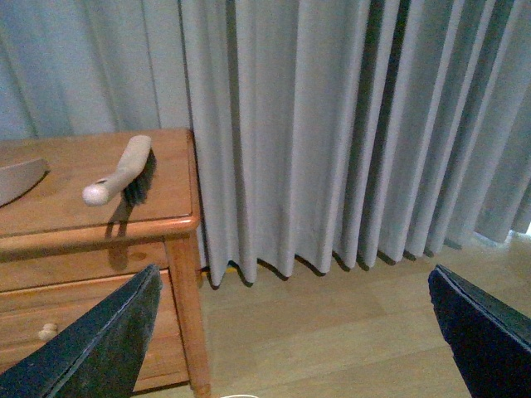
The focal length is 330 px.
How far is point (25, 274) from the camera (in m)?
0.459
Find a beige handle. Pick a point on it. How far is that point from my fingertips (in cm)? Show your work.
Where the fingertips would meet: pixel (291, 277), depth: about 10.0 cm
Beige handle: pixel (51, 327), depth: about 51.3 cm
Forward = object depth - fingertip depth = 51.3 - 10.0 = 41.3 cm
Right of the fingertips: about -34.4 cm
Down from the fingertips: about 17.4 cm
Distance = sqrt(forward^2 + right^2 + down^2) = sqrt(41.3^2 + (-34.4)^2 + 17.4^2) = 56.5 cm
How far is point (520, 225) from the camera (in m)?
1.206
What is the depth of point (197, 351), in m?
0.626
